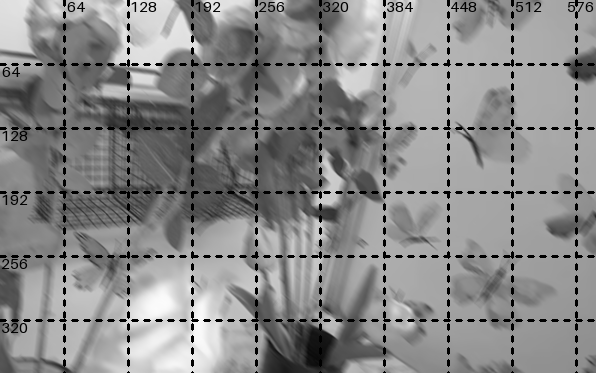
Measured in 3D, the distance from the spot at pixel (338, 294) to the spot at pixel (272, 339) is 60.5 centimeters.
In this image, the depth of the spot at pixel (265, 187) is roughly 51.0 centimeters.
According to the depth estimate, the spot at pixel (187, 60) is 29.0 centimeters from the camera.
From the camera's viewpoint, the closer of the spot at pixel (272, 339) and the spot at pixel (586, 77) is the spot at pixel (272, 339).
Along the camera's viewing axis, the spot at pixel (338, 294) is 100.7 centimeters out.
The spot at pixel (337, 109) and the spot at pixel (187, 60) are 29.4 centimeters apart.
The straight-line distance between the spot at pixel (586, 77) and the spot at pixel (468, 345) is 43.9 centimeters.
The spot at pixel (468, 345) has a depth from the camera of 82.1 centimeters.
